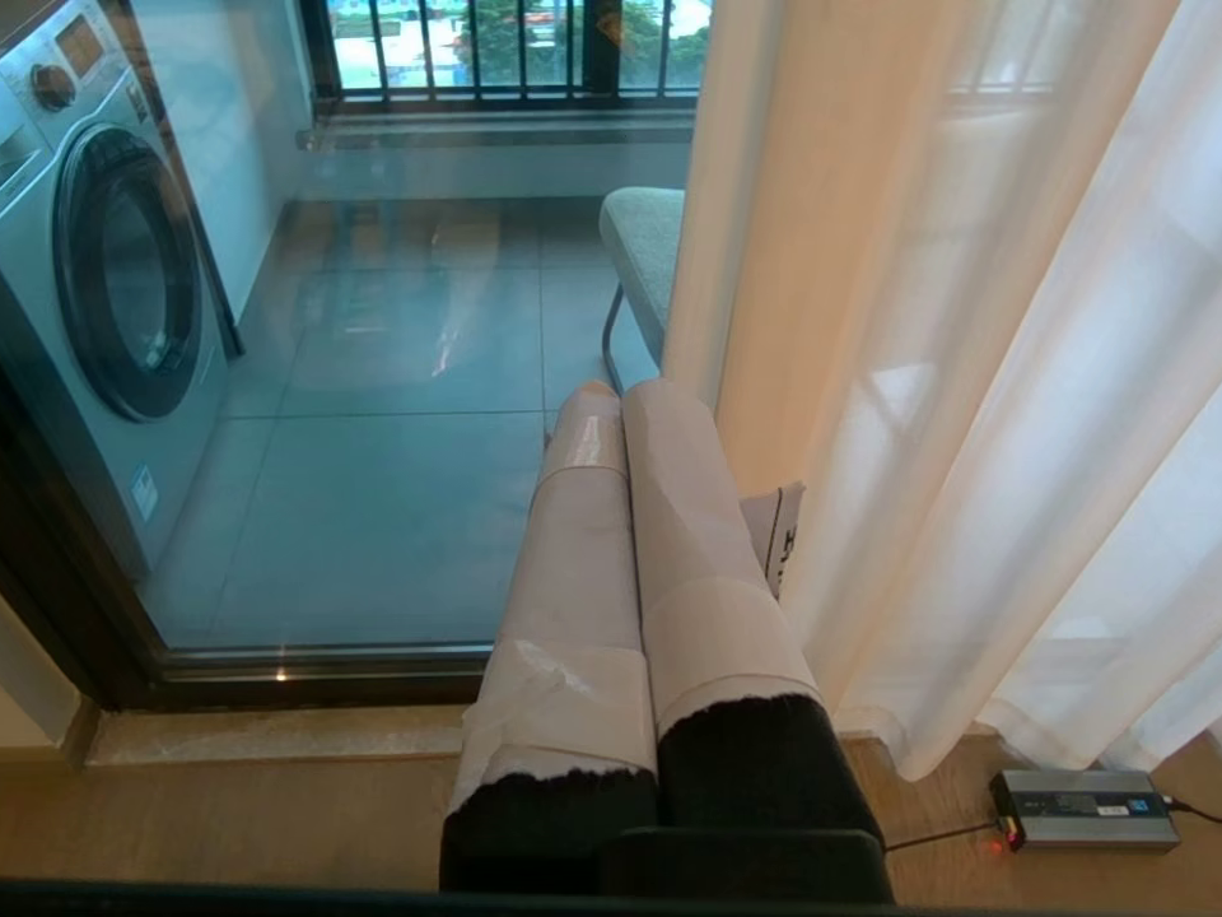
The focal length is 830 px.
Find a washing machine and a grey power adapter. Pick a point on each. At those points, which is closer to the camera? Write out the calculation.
Washing machine: at (83, 266), depth: about 79.0 cm
Grey power adapter: at (1086, 809), depth: about 118.4 cm
Depths: 79.0 < 118.4
Closer: washing machine
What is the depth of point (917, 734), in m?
1.186
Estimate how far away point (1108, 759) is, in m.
1.239
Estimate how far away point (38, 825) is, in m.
1.196
